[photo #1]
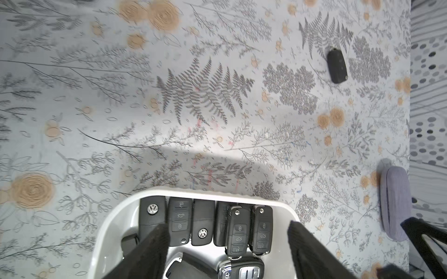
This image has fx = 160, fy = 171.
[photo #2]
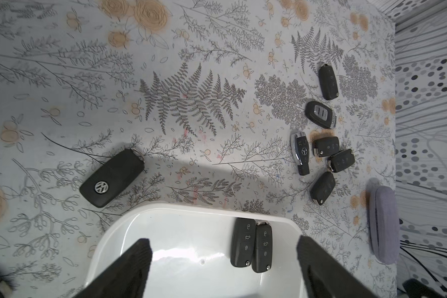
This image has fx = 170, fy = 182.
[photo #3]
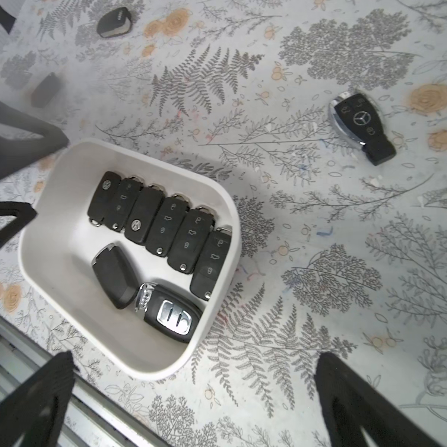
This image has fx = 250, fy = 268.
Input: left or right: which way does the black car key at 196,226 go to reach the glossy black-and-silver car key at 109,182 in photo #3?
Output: Left
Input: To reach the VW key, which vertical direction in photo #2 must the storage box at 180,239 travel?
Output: Up
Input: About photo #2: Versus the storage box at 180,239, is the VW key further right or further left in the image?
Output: Left
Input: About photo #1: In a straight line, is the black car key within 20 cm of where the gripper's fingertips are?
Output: Yes
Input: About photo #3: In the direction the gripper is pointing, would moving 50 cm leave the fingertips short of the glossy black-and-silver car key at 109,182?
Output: No
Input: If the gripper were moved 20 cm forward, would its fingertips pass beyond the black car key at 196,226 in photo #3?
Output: Yes
